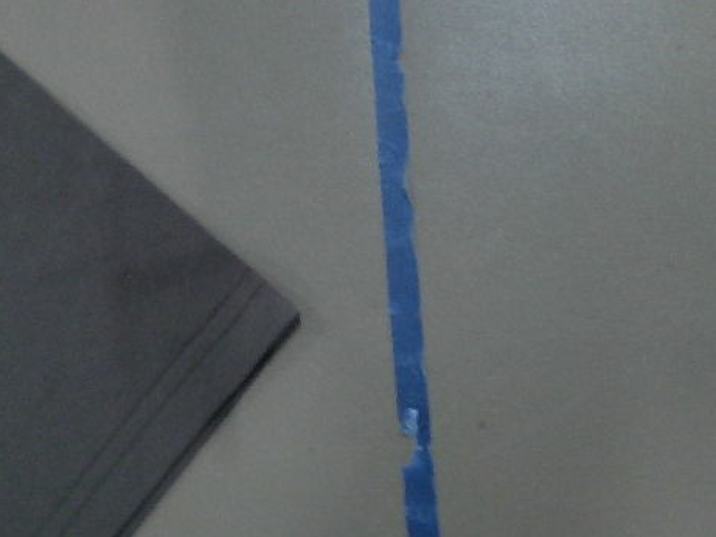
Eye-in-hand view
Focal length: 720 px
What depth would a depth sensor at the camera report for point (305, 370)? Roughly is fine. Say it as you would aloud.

Twenty-three centimetres

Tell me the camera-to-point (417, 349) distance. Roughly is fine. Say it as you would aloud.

Twenty-two centimetres

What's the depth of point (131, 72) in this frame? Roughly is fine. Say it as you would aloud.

Twenty-five centimetres

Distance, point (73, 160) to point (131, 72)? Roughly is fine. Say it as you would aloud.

Four centimetres

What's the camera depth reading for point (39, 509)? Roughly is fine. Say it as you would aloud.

Twenty-four centimetres

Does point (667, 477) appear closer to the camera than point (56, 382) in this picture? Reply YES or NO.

YES

